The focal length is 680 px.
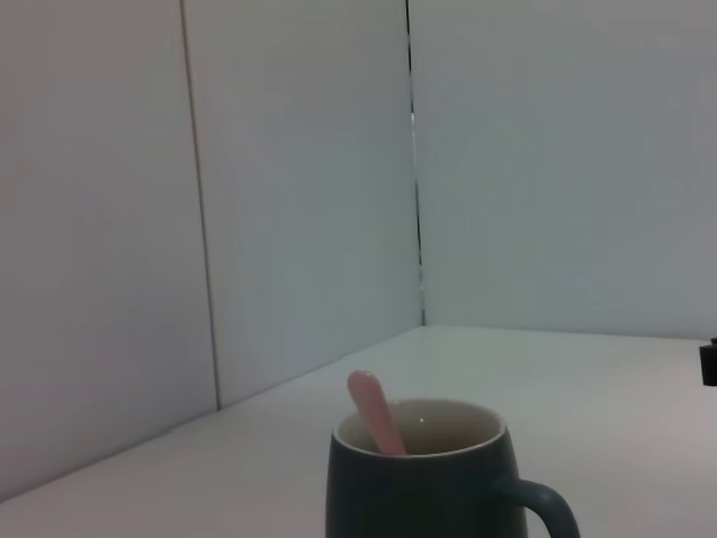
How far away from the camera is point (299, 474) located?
1.580ft

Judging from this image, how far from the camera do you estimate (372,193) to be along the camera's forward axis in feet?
2.648

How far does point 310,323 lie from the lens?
72.8 centimetres

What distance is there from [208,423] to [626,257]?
50.0cm

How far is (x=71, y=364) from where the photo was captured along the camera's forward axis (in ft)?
1.680

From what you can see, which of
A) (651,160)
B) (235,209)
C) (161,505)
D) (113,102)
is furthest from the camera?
(651,160)

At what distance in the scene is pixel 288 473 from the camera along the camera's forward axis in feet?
1.593

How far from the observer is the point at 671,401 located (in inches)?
22.68

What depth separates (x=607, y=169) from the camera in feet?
2.582

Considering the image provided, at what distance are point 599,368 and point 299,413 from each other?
301mm

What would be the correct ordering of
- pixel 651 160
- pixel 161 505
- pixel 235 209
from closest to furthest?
pixel 161 505 → pixel 235 209 → pixel 651 160

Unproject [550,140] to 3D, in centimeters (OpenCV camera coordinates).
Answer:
(22.6, -15.2, 81.3)

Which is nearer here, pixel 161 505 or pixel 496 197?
pixel 161 505

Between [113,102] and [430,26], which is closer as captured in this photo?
[113,102]

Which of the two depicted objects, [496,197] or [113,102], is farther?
[496,197]

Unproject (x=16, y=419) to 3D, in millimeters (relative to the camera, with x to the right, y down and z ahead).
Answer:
(-239, 105, 481)

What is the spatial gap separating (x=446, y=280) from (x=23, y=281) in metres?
0.563

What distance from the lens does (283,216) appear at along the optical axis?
684 millimetres

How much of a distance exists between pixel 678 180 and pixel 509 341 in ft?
0.848

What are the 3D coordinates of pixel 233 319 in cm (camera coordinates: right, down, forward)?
(-11.6, 4.7, 63.8)

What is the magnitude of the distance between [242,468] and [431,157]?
1.724 feet

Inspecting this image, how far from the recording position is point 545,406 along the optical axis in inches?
23.02

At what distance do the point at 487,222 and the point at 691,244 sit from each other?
232mm
